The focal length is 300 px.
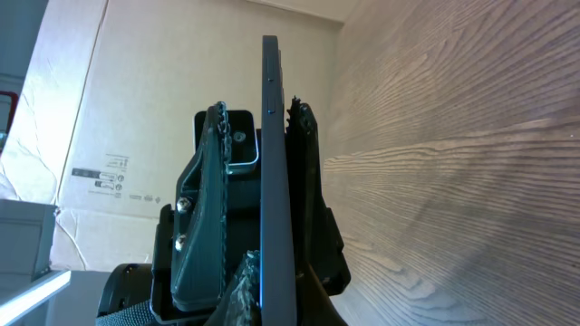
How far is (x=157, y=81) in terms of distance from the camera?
31.97 inches

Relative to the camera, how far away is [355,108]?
2.048 feet

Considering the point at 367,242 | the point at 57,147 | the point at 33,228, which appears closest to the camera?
the point at 367,242

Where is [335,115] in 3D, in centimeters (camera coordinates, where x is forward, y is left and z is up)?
(76.2, -12.4, 12.0)

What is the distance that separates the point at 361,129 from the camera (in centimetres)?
58.1

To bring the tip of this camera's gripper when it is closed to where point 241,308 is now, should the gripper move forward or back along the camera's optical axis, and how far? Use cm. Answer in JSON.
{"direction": "back", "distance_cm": 3.4}

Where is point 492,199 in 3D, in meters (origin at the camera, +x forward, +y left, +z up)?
(0.256, -0.180, -0.033)

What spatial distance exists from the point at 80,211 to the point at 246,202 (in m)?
0.79

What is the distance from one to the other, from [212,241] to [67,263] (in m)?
0.86

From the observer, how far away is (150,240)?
78.7 cm

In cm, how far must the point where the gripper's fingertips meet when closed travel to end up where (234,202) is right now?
7.9

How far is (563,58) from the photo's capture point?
0.696ft

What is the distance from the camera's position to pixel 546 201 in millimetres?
210

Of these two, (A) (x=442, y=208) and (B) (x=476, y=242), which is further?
(A) (x=442, y=208)

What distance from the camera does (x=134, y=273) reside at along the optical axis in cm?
20.5

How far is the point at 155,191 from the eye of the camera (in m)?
0.79

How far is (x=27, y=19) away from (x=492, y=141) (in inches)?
83.13

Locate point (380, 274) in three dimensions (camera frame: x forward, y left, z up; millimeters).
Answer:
(434, -137, -168)

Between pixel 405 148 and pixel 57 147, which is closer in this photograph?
pixel 405 148

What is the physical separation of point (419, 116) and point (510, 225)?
0.19m

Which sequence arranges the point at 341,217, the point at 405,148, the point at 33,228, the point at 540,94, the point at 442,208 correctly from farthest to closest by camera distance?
1. the point at 33,228
2. the point at 341,217
3. the point at 405,148
4. the point at 442,208
5. the point at 540,94

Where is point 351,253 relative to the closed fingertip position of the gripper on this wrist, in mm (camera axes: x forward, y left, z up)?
(459, -120, -138)

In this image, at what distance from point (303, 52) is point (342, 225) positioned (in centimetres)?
53.6

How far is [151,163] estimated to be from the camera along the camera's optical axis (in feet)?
2.62

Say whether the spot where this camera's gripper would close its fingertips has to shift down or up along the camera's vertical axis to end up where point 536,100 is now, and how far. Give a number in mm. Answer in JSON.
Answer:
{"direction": "up", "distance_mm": 82}

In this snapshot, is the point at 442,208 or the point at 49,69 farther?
the point at 49,69

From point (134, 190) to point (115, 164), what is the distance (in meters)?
0.09
